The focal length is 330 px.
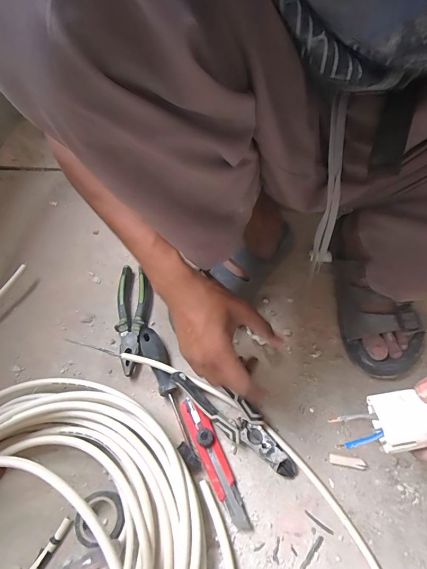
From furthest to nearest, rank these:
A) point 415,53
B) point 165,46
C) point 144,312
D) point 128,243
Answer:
point 144,312
point 128,243
point 415,53
point 165,46

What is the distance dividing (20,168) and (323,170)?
2.391ft

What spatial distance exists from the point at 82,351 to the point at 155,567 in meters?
0.294

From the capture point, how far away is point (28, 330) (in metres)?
0.537

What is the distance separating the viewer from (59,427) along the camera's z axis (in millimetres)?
420

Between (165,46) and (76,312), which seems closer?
(165,46)

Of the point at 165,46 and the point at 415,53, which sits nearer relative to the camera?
the point at 165,46

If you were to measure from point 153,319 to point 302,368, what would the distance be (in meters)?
0.243

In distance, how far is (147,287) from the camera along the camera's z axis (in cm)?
54.6

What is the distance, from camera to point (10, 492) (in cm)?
41.9

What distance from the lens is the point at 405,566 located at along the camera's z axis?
0.353 metres

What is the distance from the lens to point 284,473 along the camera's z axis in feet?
1.329

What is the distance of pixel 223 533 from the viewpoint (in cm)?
37.6

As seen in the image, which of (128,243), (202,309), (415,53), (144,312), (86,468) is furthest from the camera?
(144,312)

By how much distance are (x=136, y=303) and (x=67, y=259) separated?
0.566ft

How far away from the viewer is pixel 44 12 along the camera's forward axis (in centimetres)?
12.1

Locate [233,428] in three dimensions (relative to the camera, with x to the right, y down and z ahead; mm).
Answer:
(26, 184, 416)

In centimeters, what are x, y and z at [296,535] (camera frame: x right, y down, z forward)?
(9.6, 28.8, 37.4)

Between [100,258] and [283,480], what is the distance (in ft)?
1.517

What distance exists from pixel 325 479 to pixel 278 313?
0.231 meters

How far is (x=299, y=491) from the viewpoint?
1.302 ft

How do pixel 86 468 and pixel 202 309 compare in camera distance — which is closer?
pixel 202 309

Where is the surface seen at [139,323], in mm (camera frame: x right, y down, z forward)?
(-116, 61, 511)
